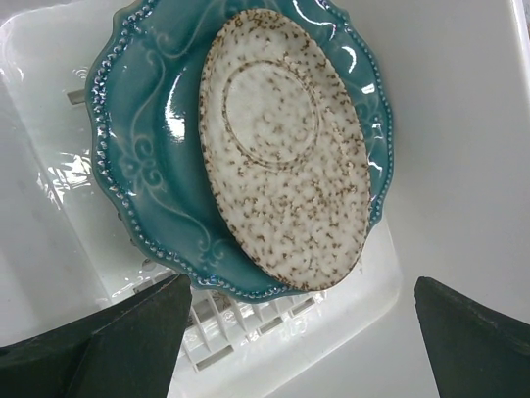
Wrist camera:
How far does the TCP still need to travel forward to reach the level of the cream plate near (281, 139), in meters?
0.120 m forward.
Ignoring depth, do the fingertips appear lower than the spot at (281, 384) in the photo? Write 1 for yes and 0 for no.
0.
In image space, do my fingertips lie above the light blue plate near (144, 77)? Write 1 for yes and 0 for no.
0.
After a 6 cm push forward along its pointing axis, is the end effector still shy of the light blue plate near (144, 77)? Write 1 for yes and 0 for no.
1
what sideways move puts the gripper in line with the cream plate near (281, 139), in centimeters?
1.5 cm to the left.
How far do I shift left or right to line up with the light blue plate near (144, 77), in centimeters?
Best guess: 8.5 cm to the left.
